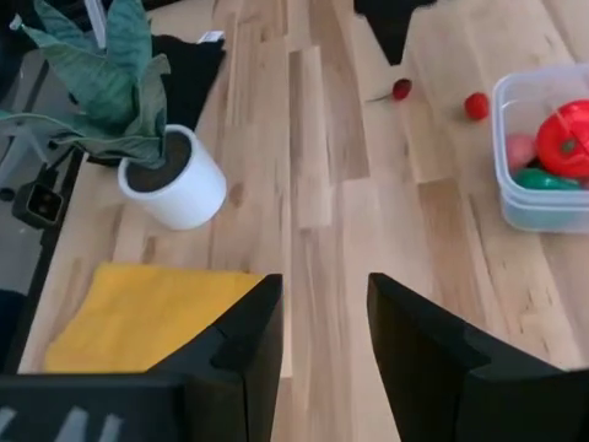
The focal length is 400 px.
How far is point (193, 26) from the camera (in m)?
0.664
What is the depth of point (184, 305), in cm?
39.1
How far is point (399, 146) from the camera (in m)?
0.430
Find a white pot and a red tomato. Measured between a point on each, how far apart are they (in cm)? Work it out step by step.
White pot: at (184, 203), depth: about 41.7 cm
Red tomato: at (583, 133), depth: about 30.0 cm
Offset in the image plane: about 33.8 cm
Depth offset = 41.7 - 30.0 = 11.7 cm
Distance = sqrt(offset in the image plane^2 + depth offset^2) = sqrt(33.8^2 + 11.7^2) = 35.8 cm
